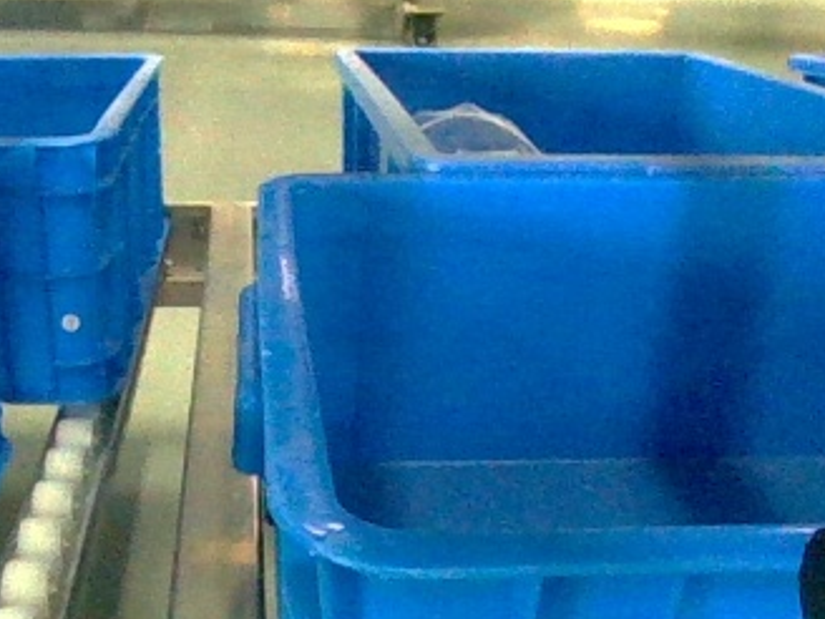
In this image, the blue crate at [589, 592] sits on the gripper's right.
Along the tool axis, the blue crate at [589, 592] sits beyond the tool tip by 7.3 cm.
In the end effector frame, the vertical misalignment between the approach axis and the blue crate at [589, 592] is 7.4 cm down.
